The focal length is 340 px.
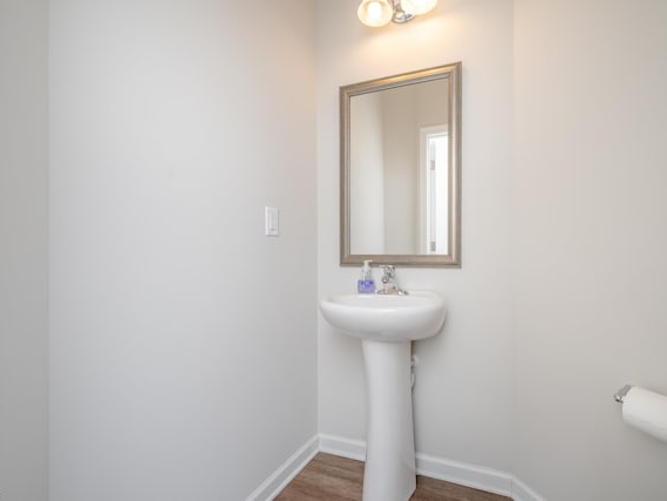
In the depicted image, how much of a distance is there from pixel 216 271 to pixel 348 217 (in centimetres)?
74

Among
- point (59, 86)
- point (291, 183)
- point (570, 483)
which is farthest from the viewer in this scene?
point (291, 183)

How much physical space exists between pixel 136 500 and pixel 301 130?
1.45 m

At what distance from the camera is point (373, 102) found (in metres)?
1.62

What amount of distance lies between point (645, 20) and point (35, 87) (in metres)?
1.43

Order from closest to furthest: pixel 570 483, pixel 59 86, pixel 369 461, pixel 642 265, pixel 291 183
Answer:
pixel 59 86, pixel 642 265, pixel 570 483, pixel 369 461, pixel 291 183

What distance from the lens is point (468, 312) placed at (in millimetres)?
1426

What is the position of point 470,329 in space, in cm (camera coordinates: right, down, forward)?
(59, 33, 142)

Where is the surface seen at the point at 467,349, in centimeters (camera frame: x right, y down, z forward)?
(57, 42, 143)

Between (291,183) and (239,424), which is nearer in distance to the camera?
(239,424)

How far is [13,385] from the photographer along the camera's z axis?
2.15 ft

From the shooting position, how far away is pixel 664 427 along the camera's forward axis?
2.39 ft

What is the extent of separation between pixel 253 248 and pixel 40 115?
712mm

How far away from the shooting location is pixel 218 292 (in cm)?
112

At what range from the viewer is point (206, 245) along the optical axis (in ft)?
3.53

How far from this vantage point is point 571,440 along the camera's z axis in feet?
3.48

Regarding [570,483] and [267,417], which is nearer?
[570,483]

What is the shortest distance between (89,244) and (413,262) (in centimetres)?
118

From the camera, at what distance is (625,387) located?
2.78 feet

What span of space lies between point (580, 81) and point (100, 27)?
51.6 inches

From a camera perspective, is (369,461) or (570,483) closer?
(570,483)

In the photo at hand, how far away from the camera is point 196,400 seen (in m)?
1.04

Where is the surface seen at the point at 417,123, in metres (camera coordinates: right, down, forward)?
(0.39, -0.58, 1.53)
